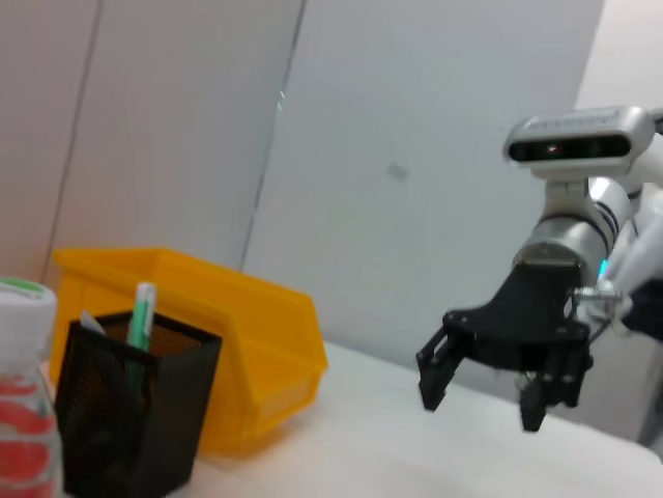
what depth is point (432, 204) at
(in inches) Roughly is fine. about 34 inches
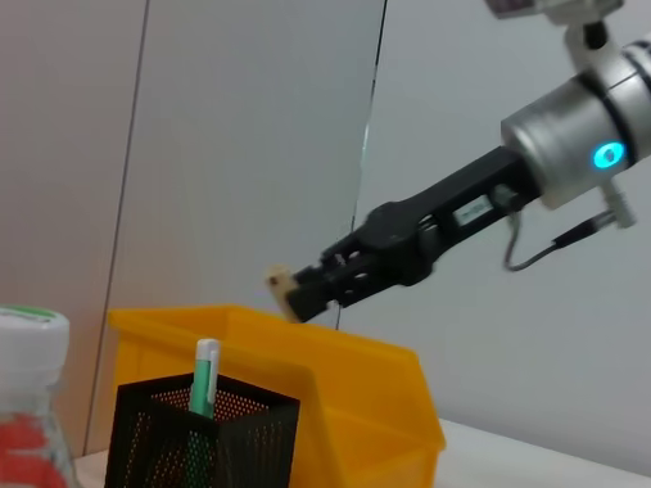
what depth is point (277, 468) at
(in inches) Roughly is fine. about 17 inches
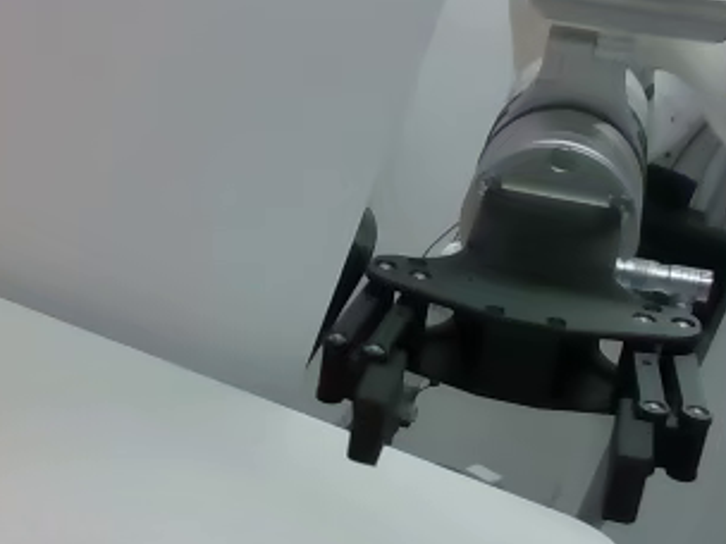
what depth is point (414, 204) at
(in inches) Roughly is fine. about 95 inches
